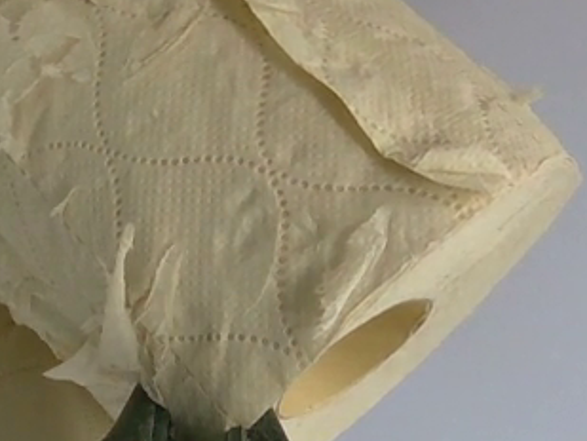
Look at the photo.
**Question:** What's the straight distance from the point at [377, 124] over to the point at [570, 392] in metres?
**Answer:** 0.348 m

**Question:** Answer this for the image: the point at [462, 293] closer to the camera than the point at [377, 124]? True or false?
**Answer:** False

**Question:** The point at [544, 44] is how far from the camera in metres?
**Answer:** 0.380 m

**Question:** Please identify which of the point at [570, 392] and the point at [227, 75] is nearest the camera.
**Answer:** The point at [227, 75]

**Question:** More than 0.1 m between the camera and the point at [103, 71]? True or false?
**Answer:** True

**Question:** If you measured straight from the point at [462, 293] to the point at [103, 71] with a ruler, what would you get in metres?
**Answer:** 0.084 m

